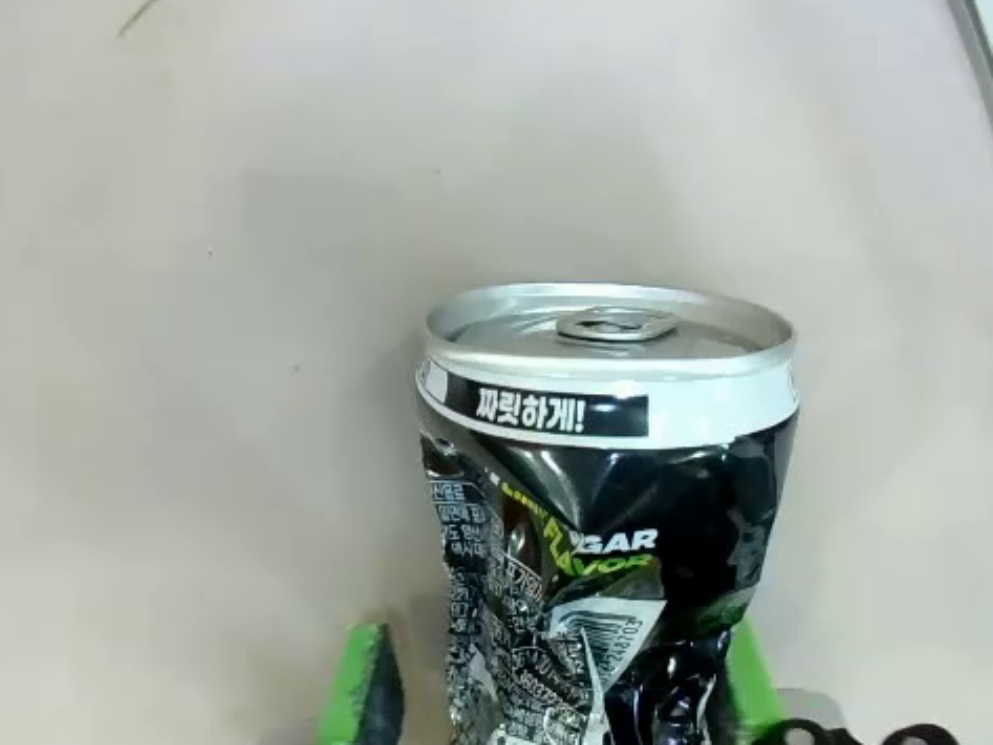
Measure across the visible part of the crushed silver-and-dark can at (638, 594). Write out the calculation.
Actual span ≈ 4.8 cm
Edge pixels: (449, 598), (752, 593)
Apparent span = sqrt((752 - 449)^2 + (598 - 593)^2) = 303 px
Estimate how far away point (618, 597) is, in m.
0.101
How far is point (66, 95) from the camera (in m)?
0.123
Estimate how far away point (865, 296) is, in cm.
12.5
